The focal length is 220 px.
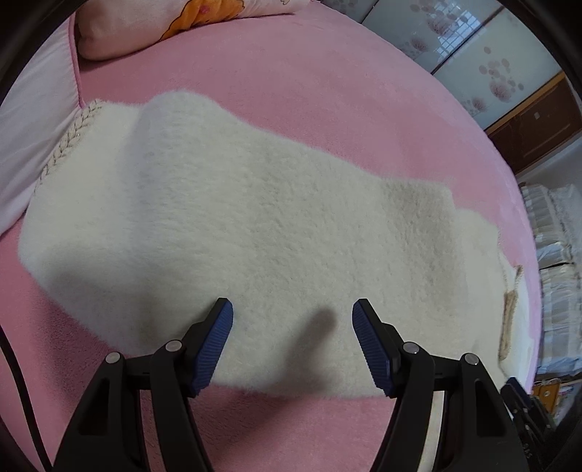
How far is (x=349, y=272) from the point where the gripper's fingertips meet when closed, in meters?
0.053

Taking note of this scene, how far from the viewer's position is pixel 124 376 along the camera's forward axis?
5.5 cm

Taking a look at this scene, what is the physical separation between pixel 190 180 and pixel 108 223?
0.065 m

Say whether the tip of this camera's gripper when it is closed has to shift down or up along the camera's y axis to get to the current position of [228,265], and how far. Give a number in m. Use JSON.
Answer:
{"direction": "up", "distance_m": 0.023}

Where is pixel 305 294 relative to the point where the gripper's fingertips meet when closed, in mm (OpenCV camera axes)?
(10, -4, 11)

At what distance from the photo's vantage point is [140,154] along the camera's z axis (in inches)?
5.03

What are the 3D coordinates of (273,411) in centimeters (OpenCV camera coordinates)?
(-1.0, 10.6, 11.4)

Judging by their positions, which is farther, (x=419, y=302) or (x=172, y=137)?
(x=419, y=302)

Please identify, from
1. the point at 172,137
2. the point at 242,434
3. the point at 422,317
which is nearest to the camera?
the point at 242,434

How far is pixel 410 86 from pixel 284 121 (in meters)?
0.464

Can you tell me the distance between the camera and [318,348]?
5.26 inches

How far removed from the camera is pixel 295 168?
0.168 m

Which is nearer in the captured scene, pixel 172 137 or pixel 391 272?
pixel 172 137

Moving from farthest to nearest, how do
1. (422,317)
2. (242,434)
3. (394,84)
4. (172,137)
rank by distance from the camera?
1. (394,84)
2. (422,317)
3. (172,137)
4. (242,434)

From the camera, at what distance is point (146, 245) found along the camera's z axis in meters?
0.115

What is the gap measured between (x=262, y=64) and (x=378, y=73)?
0.940 feet

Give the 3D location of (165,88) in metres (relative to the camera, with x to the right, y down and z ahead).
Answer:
(-0.122, -0.155, 0.154)

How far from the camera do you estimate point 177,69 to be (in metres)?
0.165

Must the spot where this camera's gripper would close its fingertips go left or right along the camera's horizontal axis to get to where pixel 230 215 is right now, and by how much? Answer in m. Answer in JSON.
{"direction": "left", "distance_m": 0.037}

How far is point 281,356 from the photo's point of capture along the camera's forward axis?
0.125m

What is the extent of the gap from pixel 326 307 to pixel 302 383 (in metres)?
0.054

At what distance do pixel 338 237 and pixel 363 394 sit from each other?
12.2 centimetres

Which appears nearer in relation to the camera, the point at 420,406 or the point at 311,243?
the point at 420,406

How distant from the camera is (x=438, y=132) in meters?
0.336

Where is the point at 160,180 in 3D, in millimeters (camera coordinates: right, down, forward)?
(-86, -44, 127)

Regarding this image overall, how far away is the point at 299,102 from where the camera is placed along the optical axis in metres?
0.204

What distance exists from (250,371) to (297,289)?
0.060 m
